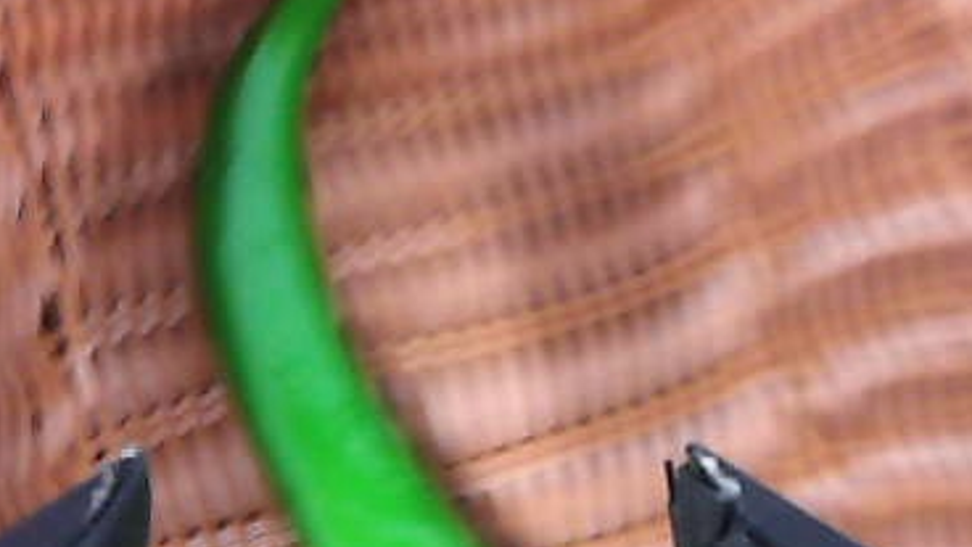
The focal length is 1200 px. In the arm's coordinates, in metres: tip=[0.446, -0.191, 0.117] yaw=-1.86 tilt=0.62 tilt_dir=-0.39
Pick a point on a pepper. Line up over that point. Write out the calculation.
Pepper: at (368, 484)
Spot straight below the gripper: (389, 514)
Offset right in the image ≈ -0.003 m
Offset up in the image ≈ 0.004 m
Image right, in the arm's axes = (cos(yaw), sin(yaw)) = (cos(-1.86), sin(-1.86)) = (-0.285, -0.958)
Image up, in the arm's axes = (-sin(yaw), cos(yaw)) = (0.958, -0.285)
Move = offset right × image right + offset up × image up = -0.003 × (-0.285, -0.958) + 0.004 × (0.958, -0.285) = (0.005, 0.002) m
Target = tip + move = (0.446, -0.191) + (0.005, 0.002) = (0.451, -0.189) m
Distance to move = √(0.005² + 0.002²) = 0.005 m
Lined up to begin with (within 0.02 m)? 0.005 < 0.02, so yes
